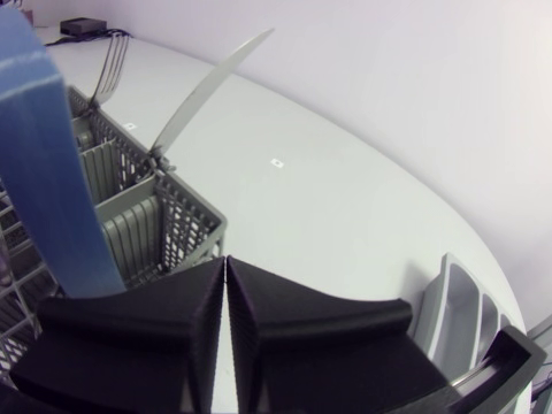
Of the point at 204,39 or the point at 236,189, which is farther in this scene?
the point at 204,39

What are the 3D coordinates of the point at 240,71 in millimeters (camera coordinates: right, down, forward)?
(-82, -359, 626)

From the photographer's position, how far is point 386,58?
461 mm

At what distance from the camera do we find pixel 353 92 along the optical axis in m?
0.54

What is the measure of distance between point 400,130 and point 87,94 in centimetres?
66.4

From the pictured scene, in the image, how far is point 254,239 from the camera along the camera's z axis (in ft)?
0.93

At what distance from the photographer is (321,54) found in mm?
520

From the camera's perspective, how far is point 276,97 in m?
0.58

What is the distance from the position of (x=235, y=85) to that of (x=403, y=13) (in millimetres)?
428

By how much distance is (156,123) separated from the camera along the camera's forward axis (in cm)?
36.6

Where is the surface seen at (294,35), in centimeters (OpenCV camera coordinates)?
(6.1, -39.6, 51.5)

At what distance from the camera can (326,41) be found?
19.59 inches

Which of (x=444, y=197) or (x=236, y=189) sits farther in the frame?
(x=444, y=197)

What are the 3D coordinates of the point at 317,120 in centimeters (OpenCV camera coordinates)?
(9.8, -19.1, 55.9)

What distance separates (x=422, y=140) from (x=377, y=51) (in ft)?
0.72

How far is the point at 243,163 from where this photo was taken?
0.37 metres

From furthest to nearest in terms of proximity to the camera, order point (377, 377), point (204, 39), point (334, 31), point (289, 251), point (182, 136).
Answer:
point (204, 39) → point (334, 31) → point (182, 136) → point (289, 251) → point (377, 377)

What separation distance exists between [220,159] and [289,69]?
14.18 inches

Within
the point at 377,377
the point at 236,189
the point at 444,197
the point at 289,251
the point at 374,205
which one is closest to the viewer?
the point at 377,377

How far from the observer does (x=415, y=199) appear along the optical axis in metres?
0.48

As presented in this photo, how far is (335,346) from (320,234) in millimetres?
281

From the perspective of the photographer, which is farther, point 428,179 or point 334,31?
point 428,179

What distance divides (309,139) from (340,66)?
0.21 m
